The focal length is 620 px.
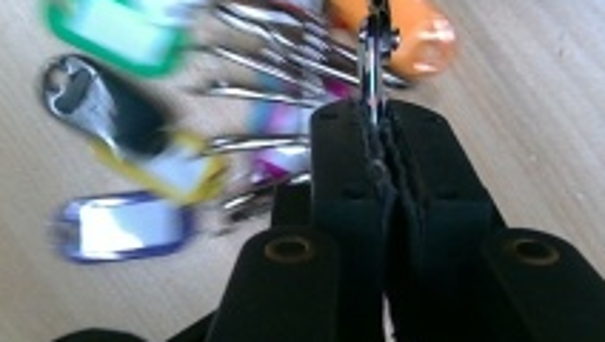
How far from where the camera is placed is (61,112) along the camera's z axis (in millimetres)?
203

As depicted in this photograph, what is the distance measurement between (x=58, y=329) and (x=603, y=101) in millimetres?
197

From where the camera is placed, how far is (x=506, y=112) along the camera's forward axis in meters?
0.195

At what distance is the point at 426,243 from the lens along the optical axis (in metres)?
0.082

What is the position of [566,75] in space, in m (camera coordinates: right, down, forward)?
(0.083, -0.030, 0.192)

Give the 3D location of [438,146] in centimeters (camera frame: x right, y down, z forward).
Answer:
(2.1, -0.4, 9.6)

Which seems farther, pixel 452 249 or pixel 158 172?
pixel 158 172

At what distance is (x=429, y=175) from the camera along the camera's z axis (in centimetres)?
8.7

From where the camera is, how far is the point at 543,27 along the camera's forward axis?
189 millimetres

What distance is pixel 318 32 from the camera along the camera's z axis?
0.627 ft

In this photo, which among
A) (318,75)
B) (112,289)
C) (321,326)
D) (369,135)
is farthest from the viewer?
(112,289)

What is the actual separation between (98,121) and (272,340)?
15.8 cm

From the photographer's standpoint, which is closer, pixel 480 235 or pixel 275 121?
pixel 480 235

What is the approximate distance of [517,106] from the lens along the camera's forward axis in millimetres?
194

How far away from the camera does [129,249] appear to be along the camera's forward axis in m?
0.211

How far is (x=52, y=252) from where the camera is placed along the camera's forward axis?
0.699ft

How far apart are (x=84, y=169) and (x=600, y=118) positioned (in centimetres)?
16.8

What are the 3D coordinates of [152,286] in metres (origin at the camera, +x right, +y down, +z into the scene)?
(-0.050, 0.039, 0.213)

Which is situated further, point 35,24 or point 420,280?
point 35,24

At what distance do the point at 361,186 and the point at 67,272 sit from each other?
6.23 inches

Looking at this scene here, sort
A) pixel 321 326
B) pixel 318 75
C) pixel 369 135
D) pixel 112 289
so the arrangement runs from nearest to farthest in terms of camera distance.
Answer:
pixel 321 326, pixel 369 135, pixel 318 75, pixel 112 289

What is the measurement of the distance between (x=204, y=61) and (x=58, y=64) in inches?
1.87

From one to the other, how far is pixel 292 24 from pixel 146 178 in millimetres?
69
